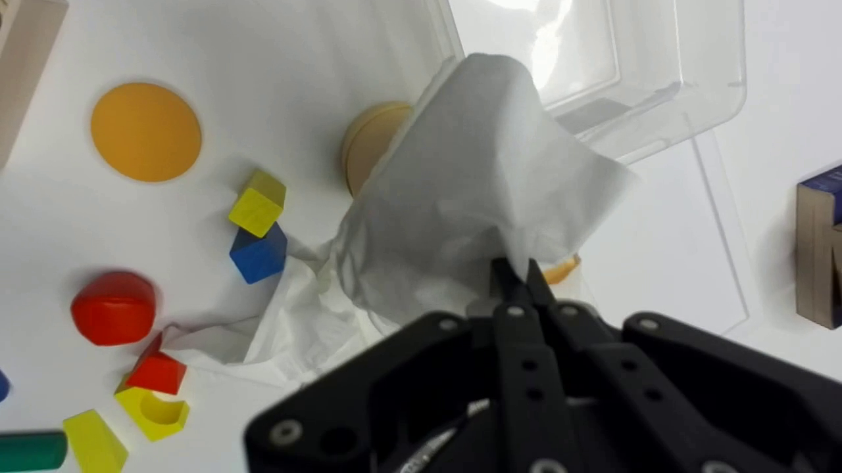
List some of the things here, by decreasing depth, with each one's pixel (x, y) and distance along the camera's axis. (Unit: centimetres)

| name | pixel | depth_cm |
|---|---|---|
| clear plastic container | [633, 80] | 44.1 |
| yellow block | [96, 449] | 43.6 |
| yellow block | [158, 419] | 42.9 |
| red block | [155, 370] | 39.6 |
| red block | [118, 308] | 36.6 |
| blue block | [256, 259] | 35.8 |
| orange disc | [146, 132] | 35.7 |
| yellow block | [260, 203] | 34.7 |
| round wooden object | [370, 135] | 33.9 |

